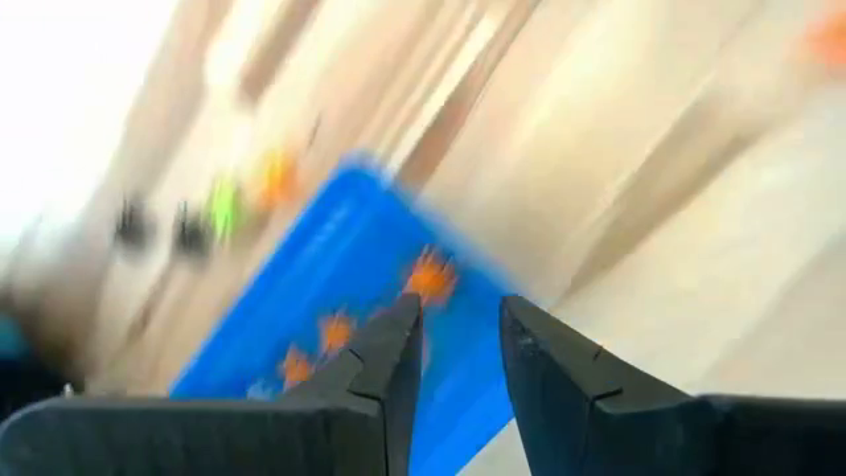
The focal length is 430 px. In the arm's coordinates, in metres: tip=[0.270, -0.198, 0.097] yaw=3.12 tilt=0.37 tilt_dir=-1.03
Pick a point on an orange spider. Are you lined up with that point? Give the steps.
Orange spider: at (432, 278)
Going straight down, the gripper lands at: (490, 273)
Error right in the picture ≈ -0.028 m
Error up in the picture ≈ -0.003 m
Picture right, in the arm's axes = (cos(yaw), sin(yaw)) = (cos(3.12), sin(3.12)) = (-1.000, 0.022)
Picture up, in the arm's axes = (-sin(yaw), cos(yaw)) = (-0.022, -1.000)
Move = error right × picture right + error up × picture up = -0.028 × (-1.000, 0.022) + (-0.003) × (-0.022, -1.000) = (0.028, 0.002) m
Target = tip + move = (0.270, -0.198) + (0.028, 0.002) = (0.298, -0.196) m
Distance to move = √(0.028² + 0.002²) = 0.028 m
Lined up (within 0.02 m)? 0.028 ≥ 0.02, so no
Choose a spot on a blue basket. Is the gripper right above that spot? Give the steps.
Blue basket: at (339, 265)
Going straight down, the gripper lands at: (490, 273)
Error right in the picture ≈ -0.077 m
Error up in the picture ≈ 0.003 m
Picture right, in the arm's axes = (cos(yaw), sin(yaw)) = (cos(3.12), sin(3.12)) = (-1.000, 0.022)
Picture up, in the arm's axes = (-sin(yaw), cos(yaw)) = (-0.022, -1.000)
Move = error right × picture right + error up × picture up = -0.077 × (-1.000, 0.022) + 0.003 × (-0.022, -1.000) = (0.077, -0.005) m
Target = tip + move = (0.270, -0.198) + (0.077, -0.005) = (0.347, -0.203) m
Distance to move = √(0.077² + (-0.005)²) = 0.077 m
Lined up (within 0.02 m)? 0.077 ≥ 0.02, so no
